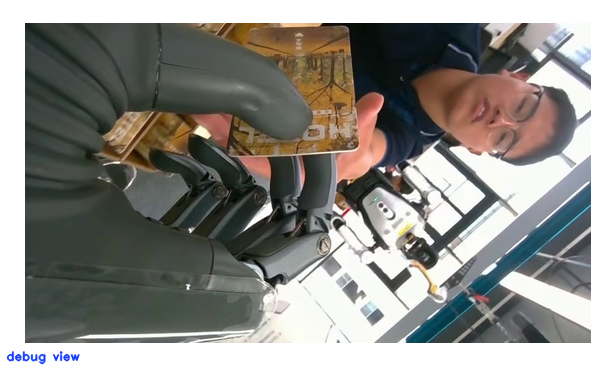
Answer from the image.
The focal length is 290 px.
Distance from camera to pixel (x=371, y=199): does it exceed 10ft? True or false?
False.
